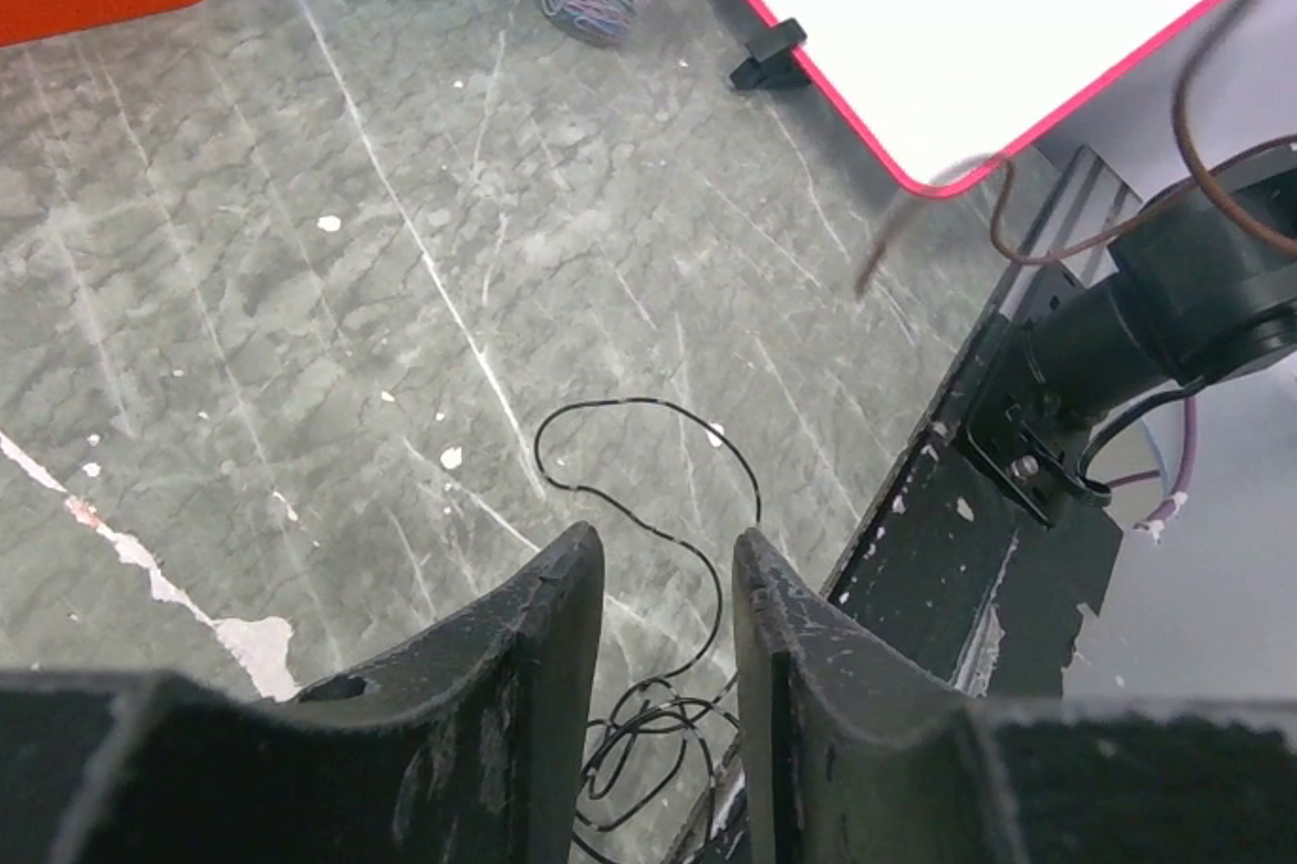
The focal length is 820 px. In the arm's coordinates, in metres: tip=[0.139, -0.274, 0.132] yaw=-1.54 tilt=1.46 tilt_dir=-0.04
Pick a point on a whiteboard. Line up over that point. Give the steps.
Whiteboard: at (950, 67)
Going straight down, the gripper lands at: (473, 692)
Gap right in the picture ≈ 0.170 m
Gap up in the picture ≈ 0.316 m
Picture right, in the arm's axes = (cos(yaw), sin(yaw)) = (cos(-1.54), sin(-1.54)) = (0.031, -1.000)
Picture up, in the arm's axes = (-sin(yaw), cos(yaw)) = (1.000, 0.031)
Move = gap right * picture right + gap up * picture up = 0.170 * (0.031, -1.000) + 0.316 * (1.000, 0.031) = (0.321, -0.160) m
New position = tip + move = (0.139, -0.274) + (0.321, -0.160) = (0.460, -0.434) m
Distance to move = sqrt(0.321^2 + (-0.160)^2) = 0.359 m
Lined up before moving (within 0.02 m)? 0.359 >= 0.02, so no
